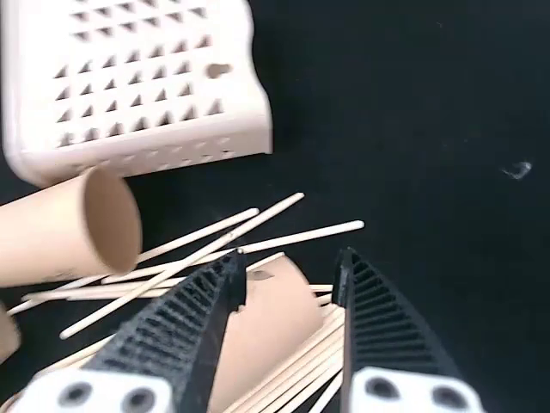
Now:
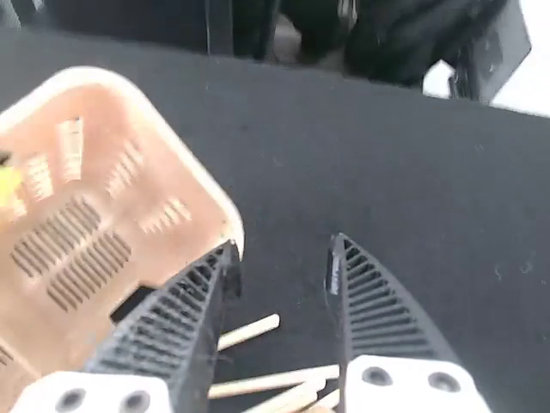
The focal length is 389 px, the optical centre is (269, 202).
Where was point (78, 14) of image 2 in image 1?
out of view
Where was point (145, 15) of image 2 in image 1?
out of view
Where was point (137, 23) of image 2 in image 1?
out of view
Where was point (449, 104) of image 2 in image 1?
out of view
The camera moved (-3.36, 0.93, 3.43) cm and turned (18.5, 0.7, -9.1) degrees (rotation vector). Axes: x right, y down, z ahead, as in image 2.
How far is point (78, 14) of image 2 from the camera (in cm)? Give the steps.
In image 1: out of view, so can't triangulate
Depth by eye: about 54.8 cm
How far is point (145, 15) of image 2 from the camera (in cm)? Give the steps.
In image 1: out of view, so can't triangulate
Depth by eye: about 55.6 cm
